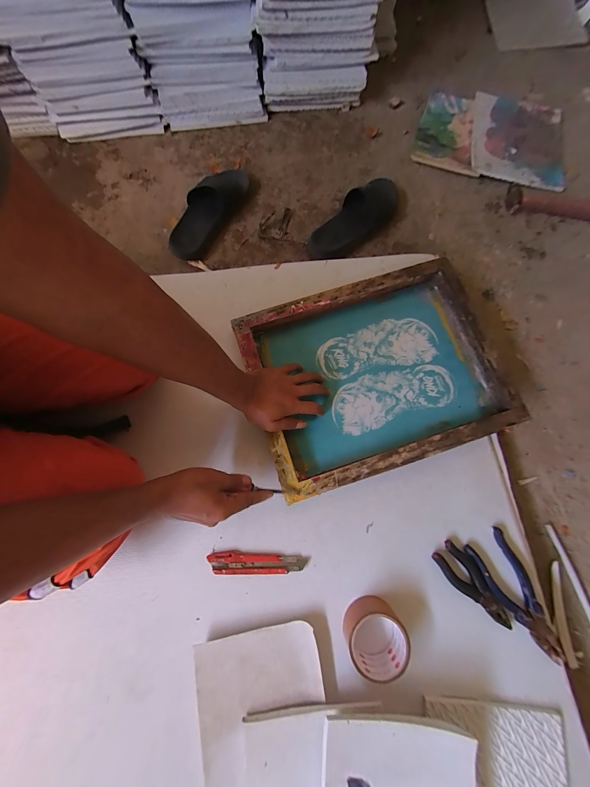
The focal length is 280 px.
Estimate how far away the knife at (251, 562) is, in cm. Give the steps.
Edge pixels: (207, 561), (307, 563)
Actual size across the view ≈ 16.9 cm
Apparent size = √((307 − 207)² + (563 − 561)²) = 100 px
Distance from the camera = focal length × actual size ÷ apparent size = 280 × 16.9 ÷ 100 = 47.3 cm
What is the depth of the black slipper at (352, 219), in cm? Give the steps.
Edge pixels: (310, 256), (396, 186)
Actual size across the view ≈ 27.5 cm
Apparent size = √((396 − 310)² + (256 − 186)²) = 111 px
Distance from the camera = focal length × actual size ÷ apparent size = 280 × 27.5 ÷ 111 = 69.4 cm
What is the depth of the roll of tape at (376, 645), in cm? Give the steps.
Edge pixels: (377, 596), (377, 683)
Actual size across the view ≈ 13.2 cm
Apparent size = 683 − 596 = 87 px
Distance from the camera = focal length × actual size ÷ apparent size = 280 × 13.2 ÷ 87 = 42.5 cm
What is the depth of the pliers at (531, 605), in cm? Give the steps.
Edge pixels: (492, 527), (563, 664)
Actual size across the view ≈ 25.0 cm
Apparent size = √((563 − 492)² + (664 − 527)²) = 154 px
Distance from the camera = focal length × actual size ÷ apparent size = 280 × 25.0 ÷ 154 = 45.5 cm
